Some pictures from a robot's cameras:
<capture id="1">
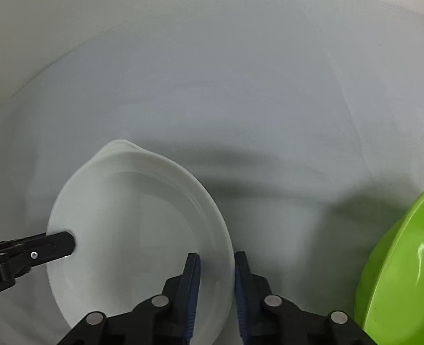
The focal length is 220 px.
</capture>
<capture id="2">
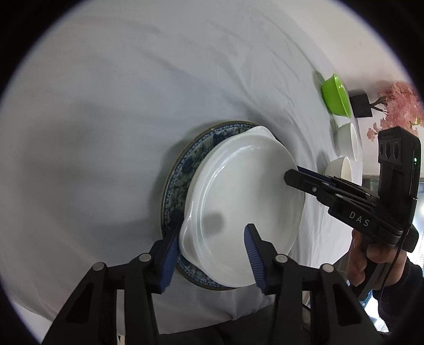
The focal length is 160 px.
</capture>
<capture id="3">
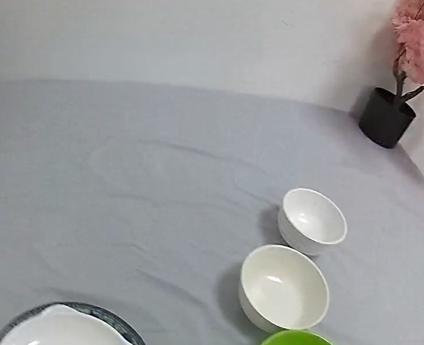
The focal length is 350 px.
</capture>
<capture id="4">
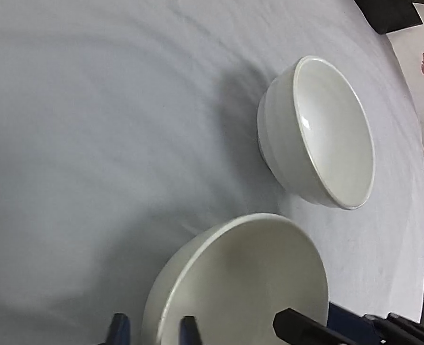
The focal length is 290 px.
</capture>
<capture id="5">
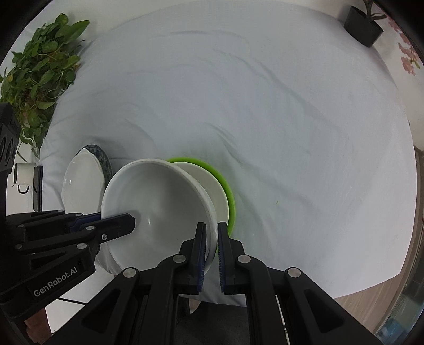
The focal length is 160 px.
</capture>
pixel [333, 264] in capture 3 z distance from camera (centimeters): 48.0
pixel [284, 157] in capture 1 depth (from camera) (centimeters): 15.5
